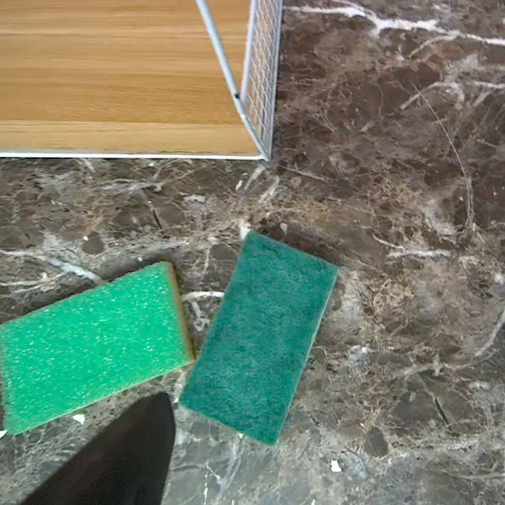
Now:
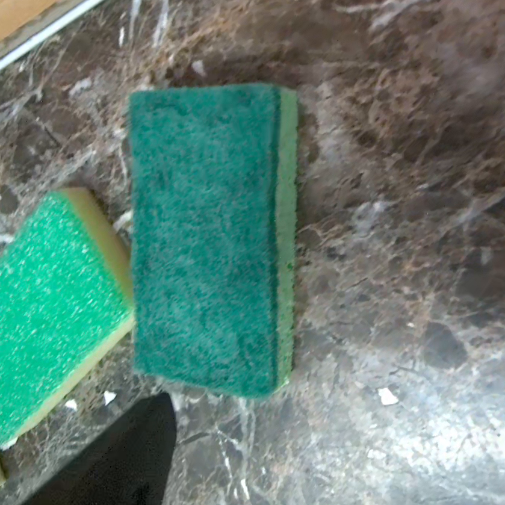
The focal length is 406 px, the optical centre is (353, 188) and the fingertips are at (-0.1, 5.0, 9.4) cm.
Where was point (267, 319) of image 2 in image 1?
[290, 395]
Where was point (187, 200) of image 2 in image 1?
[262, 307]
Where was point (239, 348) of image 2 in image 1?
[266, 409]
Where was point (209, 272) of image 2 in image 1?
[261, 355]
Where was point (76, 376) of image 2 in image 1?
[105, 396]
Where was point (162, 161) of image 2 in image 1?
[254, 278]
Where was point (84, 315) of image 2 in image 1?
[153, 354]
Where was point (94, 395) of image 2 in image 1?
[106, 415]
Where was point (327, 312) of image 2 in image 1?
[315, 402]
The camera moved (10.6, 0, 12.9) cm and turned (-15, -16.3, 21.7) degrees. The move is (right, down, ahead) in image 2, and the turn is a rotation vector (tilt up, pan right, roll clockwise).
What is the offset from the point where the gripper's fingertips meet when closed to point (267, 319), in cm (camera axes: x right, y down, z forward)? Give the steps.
Same point in image 1: (290, 395)
Lens distortion: small
Corrected for the turn = (290, 395) rotated by (15, 16.3, -21.7) degrees = (461, 266)
Shift in x = 461 - 267 = 194 px
Pixels from centre = 461 - 353 = 108 px
Depth = (focal length × move right - pixels from centre × move ahead) / shift = (406 × 10.6 - 108 × 12.9) / 194 = (4303.6 - 1393.2) / 194 = 2910.4 / 194 = 15.0 cm
Right of the camera ≈ -3.2 cm
Down from the camera ≈ 4.5 cm
From the fingertips = (right, down, depth) - fingertips = (-3.2, 4.5, 15.0) - (-0.1, 5.0, 9.4) = (-3.1, -0.5, 5.6) cm
Between the fingers? no
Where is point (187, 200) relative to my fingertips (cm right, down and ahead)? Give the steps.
Same point in image 1: (262, 307)
Lens distortion: small
Corrected for the turn = (262, 307) rotated by (15, 16.3, -21.7) degrees = (406, 201)
Shift in x = 406 - 187 = 219 px
Pixels from centre = 406 - 353 = 53 px
Depth = (focal length × move right - pixels from centre × move ahead) / shift = (406 × 10.6 - 53 × 12.9) / 219 = (4303.6 - 683.7) / 219 = 3619.9 / 219 = 16.5 cm
Right of the camera = (x - centre x) × depth / focal length = (187 - 353) × 16.5 / 406 = -6.7 cm
Down from the camera = (y - centre y) × depth / focal length = (200 - 188) × 16.5 / 406 = 0.5 cm
From the fingertips = (right, down, depth) - fingertips = (-6.7, 0.5, 16.5) - (-0.1, 5.0, 9.4) = (-6.6, -4.5, 7.1) cm
Between the fingers? no
